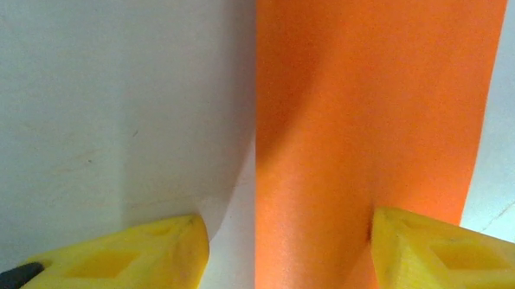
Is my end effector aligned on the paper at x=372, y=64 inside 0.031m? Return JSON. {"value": false}
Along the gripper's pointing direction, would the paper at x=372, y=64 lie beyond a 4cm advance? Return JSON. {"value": false}
